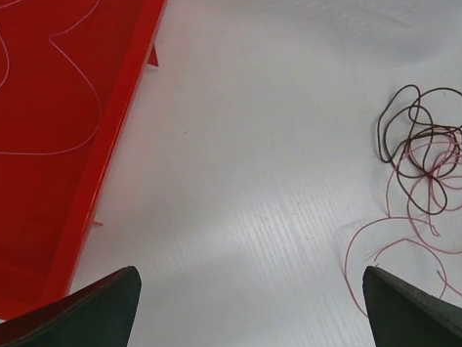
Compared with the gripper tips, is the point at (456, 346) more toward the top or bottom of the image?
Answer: The point at (456, 346) is closer to the bottom edge than the gripper tips.
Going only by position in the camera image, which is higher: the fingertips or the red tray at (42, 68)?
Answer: The red tray at (42, 68) is higher in the camera image.
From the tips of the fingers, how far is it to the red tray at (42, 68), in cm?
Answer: About 28.9 cm from the red tray at (42, 68).
